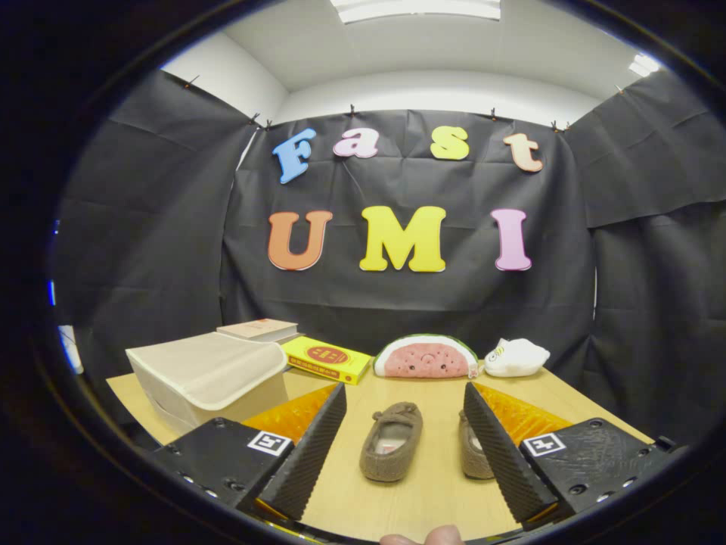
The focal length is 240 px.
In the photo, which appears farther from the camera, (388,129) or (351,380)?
(388,129)

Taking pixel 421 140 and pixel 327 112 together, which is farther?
pixel 327 112

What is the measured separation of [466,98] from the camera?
0.952m

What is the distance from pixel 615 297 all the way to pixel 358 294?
1091 mm

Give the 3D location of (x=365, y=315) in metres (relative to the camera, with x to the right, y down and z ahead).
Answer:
(0.007, 0.198, 0.978)

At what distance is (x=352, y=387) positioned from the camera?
0.569 m

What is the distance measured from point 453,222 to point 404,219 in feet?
0.673

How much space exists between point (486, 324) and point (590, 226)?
0.728 meters

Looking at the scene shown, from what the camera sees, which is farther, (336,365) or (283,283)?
(283,283)

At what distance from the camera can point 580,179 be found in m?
0.736

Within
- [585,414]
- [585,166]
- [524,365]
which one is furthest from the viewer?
[585,166]

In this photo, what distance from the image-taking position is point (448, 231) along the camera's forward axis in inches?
36.78

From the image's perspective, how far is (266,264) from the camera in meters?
1.119

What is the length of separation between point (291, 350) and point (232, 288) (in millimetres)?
703

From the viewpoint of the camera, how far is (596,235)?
0.688 m

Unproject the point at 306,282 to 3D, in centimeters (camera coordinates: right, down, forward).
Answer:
(-25.2, 5.0, 106.2)

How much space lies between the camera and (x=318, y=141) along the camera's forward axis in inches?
43.98

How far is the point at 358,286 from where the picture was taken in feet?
3.285

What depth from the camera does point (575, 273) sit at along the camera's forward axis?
2.426 feet

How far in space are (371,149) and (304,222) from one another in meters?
0.512

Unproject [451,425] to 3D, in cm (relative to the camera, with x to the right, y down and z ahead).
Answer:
(15.0, 33.7, 35.4)

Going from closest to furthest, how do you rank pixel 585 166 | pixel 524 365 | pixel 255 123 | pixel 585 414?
1. pixel 585 414
2. pixel 524 365
3. pixel 585 166
4. pixel 255 123

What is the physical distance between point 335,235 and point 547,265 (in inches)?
36.71
